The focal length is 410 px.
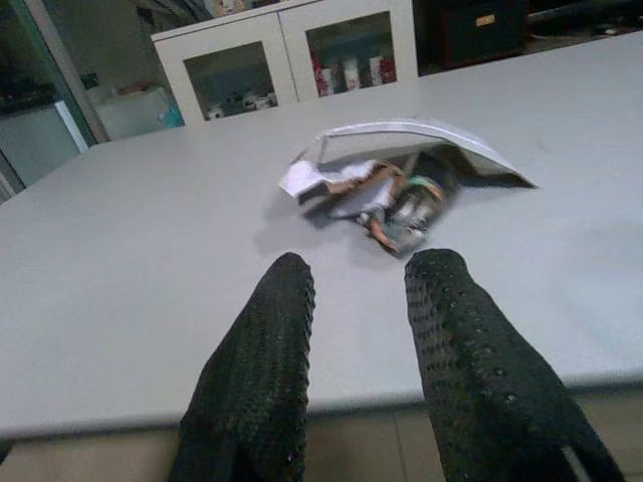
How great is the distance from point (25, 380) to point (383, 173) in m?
0.295

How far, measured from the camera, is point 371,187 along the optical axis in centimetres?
33.2

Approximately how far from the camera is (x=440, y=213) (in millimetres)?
342

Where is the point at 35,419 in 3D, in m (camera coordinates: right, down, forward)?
(-0.175, 0.106, 0.246)

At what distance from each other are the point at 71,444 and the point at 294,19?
3.325ft

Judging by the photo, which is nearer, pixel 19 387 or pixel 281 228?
pixel 19 387

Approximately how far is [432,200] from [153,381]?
24.1 cm

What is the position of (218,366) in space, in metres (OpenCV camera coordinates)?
(-0.017, 0.019, 0.065)

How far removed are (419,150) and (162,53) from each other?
2.960 feet

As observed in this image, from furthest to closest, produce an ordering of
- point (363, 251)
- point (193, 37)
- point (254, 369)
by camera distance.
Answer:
1. point (193, 37)
2. point (363, 251)
3. point (254, 369)

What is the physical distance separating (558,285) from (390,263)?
0.357 ft

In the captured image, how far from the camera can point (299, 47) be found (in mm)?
1024

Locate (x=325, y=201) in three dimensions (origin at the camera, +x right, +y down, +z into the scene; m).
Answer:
(0.001, -0.042, 0.388)

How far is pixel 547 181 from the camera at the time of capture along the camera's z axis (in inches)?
14.04

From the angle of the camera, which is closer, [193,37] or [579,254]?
[579,254]

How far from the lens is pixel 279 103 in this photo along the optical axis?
1.099m

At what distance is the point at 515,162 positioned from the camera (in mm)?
395

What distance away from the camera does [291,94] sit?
1091 millimetres

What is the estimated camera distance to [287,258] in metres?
0.094

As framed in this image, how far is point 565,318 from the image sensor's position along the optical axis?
0.230 metres

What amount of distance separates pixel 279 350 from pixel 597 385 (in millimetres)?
200

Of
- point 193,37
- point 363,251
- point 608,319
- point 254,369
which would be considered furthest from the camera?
point 193,37

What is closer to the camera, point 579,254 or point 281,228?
point 579,254
